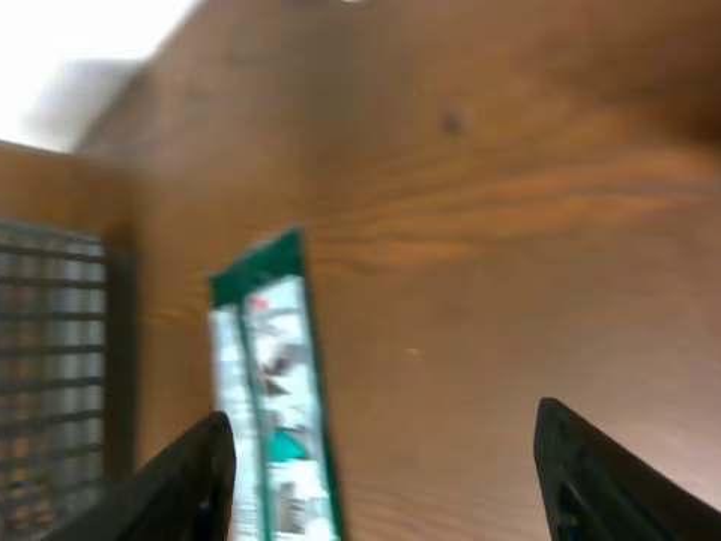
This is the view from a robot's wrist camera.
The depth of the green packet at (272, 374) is 14.7in.
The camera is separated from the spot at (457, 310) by 10.9in.
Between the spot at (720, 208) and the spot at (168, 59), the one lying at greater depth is the spot at (168, 59).
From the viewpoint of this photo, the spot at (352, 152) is 13.7in away.
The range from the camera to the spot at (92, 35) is 23.7in.
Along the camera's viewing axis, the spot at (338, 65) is 14.4in out.
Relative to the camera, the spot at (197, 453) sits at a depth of 3.1in.
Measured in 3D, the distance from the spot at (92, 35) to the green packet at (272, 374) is 19.9in.
